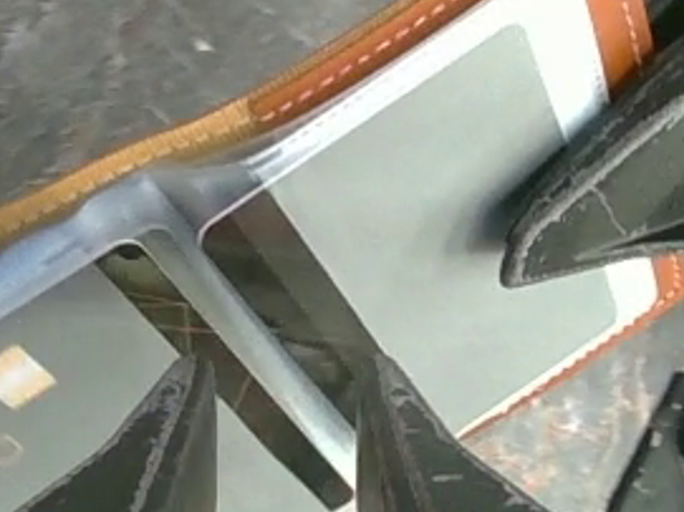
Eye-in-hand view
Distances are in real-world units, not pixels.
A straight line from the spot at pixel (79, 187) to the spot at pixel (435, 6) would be 0.05 m long.
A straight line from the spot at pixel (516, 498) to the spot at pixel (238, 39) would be 0.19 m long.
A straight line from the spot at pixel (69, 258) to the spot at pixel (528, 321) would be 0.09 m long.
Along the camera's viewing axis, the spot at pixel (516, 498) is 0.10 m out.
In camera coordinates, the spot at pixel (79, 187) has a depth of 0.14 m.
